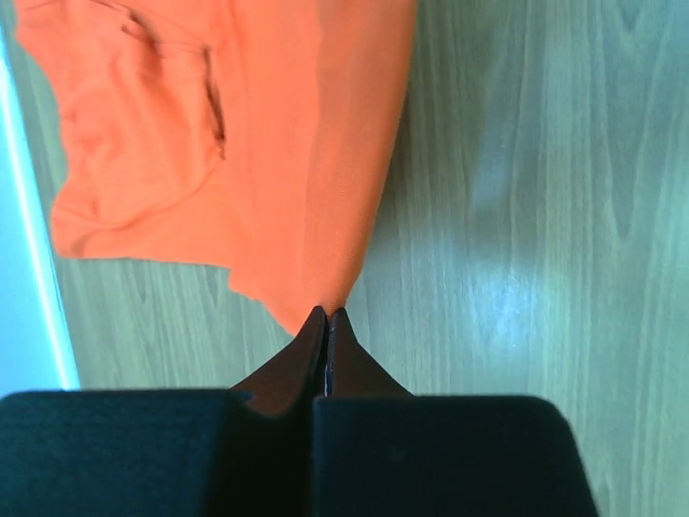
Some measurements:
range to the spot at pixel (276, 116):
11.0 in
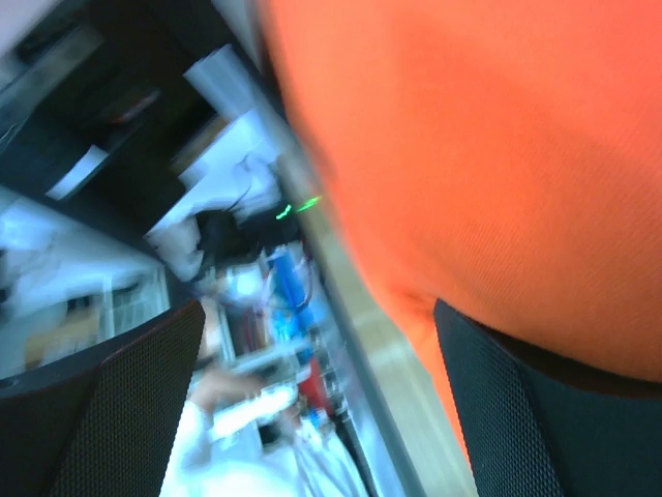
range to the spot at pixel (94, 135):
7.7 in
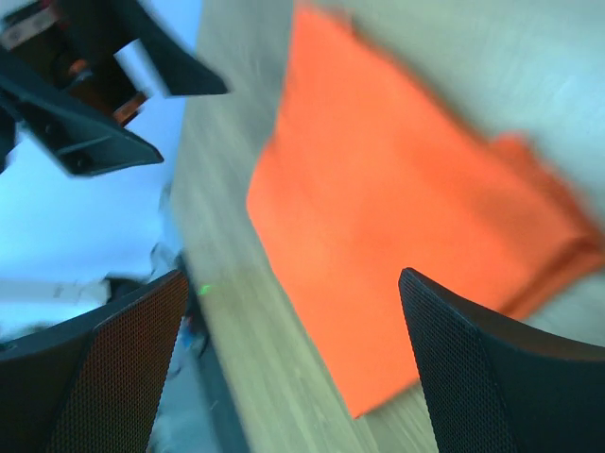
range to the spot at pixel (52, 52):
10.5 in
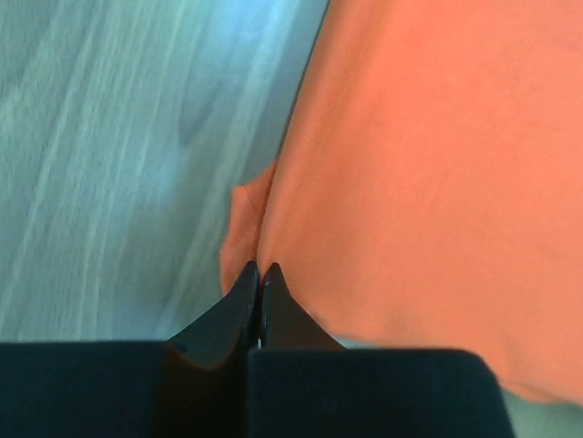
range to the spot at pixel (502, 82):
6.5 in
